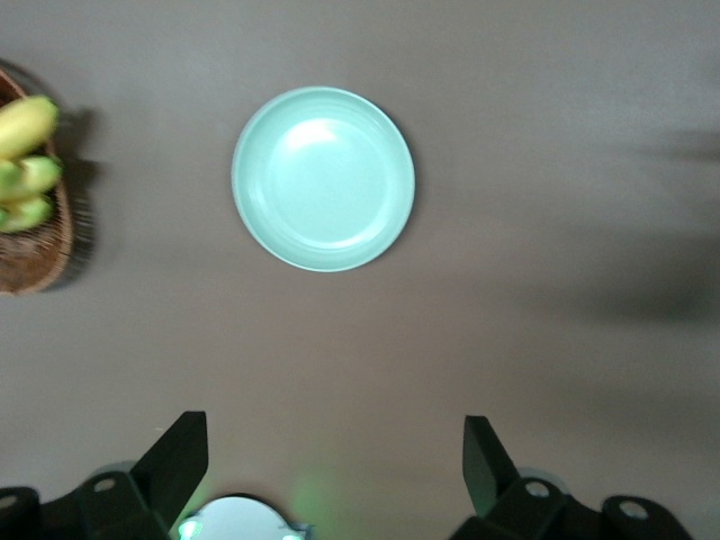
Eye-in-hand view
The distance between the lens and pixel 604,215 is 48.5 cm.
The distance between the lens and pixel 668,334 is 52.2 cm.
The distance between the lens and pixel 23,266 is 54.9 cm.
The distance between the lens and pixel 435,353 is 55.4 cm.
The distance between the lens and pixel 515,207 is 49.0 cm.
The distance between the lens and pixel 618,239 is 49.2 cm.
